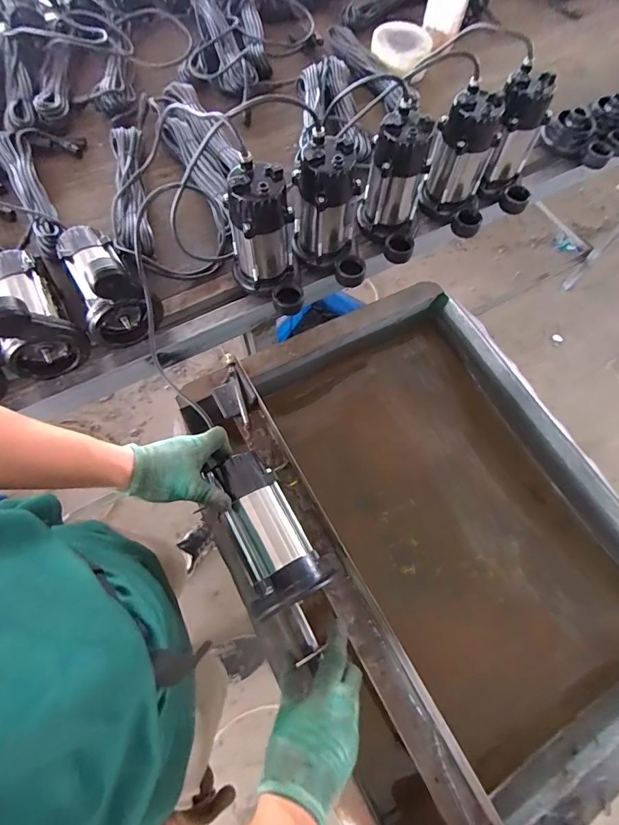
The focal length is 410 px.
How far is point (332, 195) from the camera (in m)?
0.644
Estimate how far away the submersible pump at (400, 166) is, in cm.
74.6
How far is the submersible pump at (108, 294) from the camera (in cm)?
67.9
